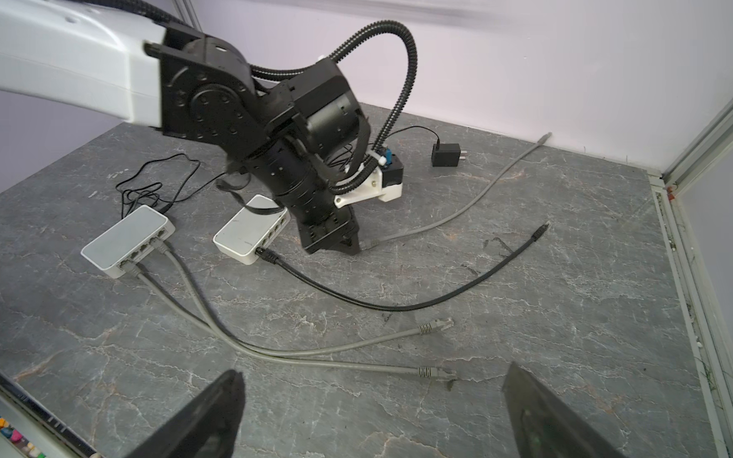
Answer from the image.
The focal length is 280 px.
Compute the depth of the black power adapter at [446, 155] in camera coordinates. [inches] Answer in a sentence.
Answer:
The distance between the lens and the black power adapter at [446, 155] is 20.5 in.
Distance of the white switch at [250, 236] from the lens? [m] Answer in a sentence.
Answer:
From the lens, the white switch at [250, 236] is about 0.426 m away.
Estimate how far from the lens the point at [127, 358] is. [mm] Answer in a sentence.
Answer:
From the viewpoint of this photo, the point at [127, 358] is 349 mm away.
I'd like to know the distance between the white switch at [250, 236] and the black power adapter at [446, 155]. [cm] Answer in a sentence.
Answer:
The estimated distance from the black power adapter at [446, 155] to the white switch at [250, 236] is 36.5 cm.
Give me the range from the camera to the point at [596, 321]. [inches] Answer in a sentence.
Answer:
Relative to the camera, the point at [596, 321] sits at a depth of 13.8 in.
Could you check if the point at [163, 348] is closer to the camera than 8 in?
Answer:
No.
